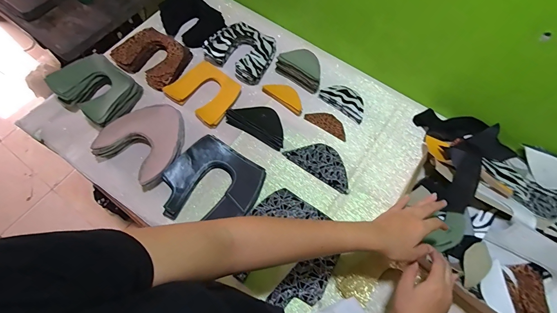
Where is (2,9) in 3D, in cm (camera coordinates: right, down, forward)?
(-76.8, -40.9, 85.8)

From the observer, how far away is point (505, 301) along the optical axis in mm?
516

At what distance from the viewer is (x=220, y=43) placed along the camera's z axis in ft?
2.517

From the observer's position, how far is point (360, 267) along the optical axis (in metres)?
0.582

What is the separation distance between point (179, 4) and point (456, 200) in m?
0.817

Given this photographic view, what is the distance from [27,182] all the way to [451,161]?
176.5 centimetres

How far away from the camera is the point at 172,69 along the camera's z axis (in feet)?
2.491

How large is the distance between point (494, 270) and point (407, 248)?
0.238 metres

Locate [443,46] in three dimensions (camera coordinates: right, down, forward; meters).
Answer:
(0.334, -0.222, 0.623)

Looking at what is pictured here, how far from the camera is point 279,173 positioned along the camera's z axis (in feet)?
2.202

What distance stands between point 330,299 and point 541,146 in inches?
21.04

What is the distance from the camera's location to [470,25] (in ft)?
1.837

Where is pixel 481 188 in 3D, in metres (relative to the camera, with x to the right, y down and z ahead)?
(0.372, 0.059, 0.567)

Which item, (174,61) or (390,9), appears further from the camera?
(174,61)

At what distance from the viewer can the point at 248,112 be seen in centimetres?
71.0

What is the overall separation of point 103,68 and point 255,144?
1.310ft

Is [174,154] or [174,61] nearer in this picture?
[174,154]

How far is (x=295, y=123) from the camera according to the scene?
0.728 meters

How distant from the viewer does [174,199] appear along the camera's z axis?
2.026 ft

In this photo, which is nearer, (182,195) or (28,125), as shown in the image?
(182,195)

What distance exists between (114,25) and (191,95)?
376 millimetres
